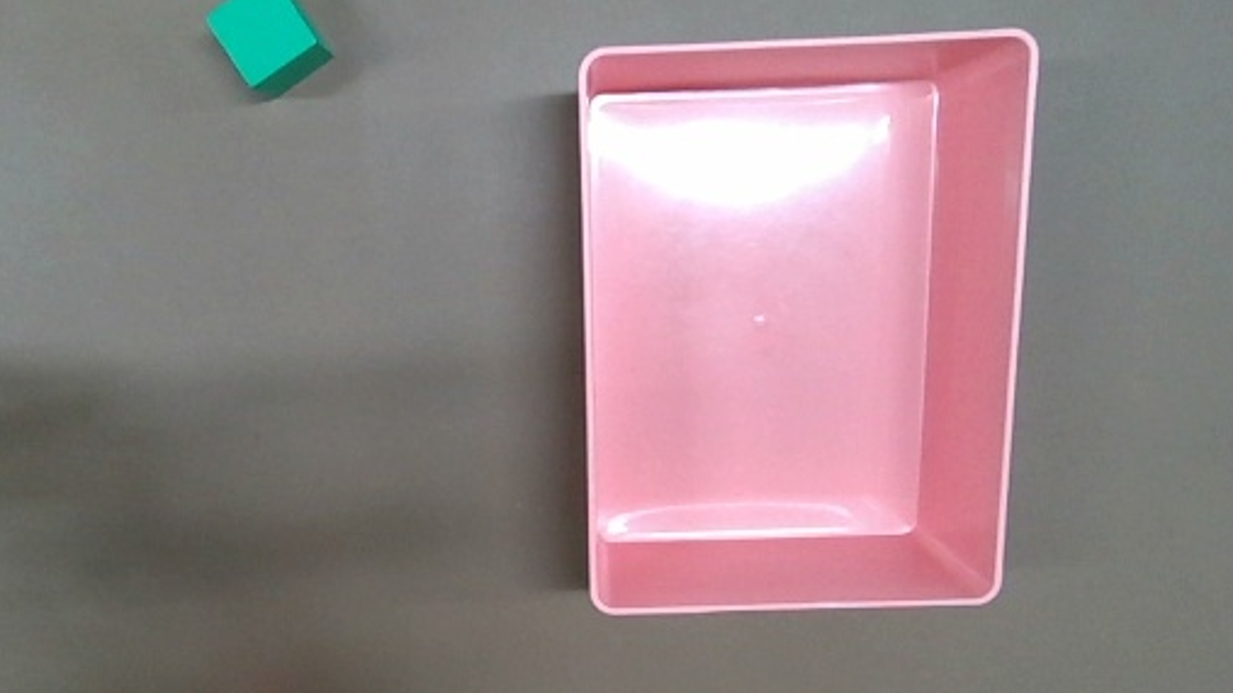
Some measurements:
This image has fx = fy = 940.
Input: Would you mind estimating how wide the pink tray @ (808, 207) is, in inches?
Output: 10.0
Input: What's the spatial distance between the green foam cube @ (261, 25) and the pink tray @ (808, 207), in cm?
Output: 35.6
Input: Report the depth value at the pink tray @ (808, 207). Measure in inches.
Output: 23.8
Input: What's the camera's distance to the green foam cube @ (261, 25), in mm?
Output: 547
